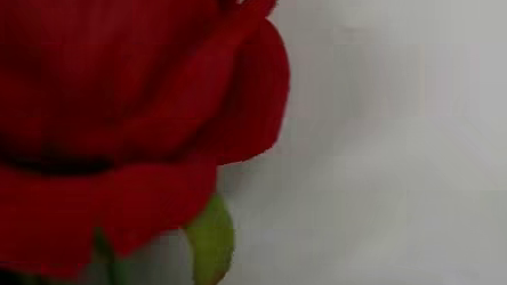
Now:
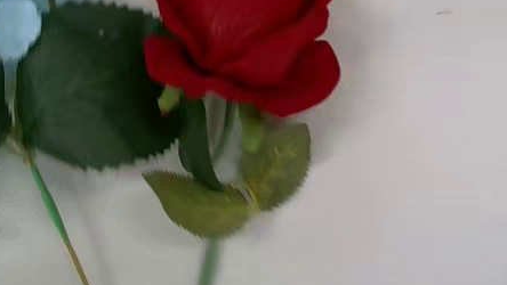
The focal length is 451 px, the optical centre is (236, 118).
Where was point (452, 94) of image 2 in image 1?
out of view
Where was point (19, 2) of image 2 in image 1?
out of view
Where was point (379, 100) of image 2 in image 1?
[404, 167]
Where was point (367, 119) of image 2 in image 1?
[393, 209]
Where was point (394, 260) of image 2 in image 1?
out of view
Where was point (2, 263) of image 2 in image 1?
out of view
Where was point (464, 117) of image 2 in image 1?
out of view
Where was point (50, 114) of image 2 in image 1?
out of view
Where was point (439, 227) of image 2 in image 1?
out of view
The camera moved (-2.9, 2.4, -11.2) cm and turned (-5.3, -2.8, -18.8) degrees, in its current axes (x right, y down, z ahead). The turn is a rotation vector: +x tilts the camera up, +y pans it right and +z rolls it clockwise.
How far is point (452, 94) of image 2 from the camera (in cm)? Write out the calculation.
Match in image 1: out of view, so can't triangulate
Depth: about 21.2 cm
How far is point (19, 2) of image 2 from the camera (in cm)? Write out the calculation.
Match in image 1: out of view, so can't triangulate
Depth: about 20.9 cm
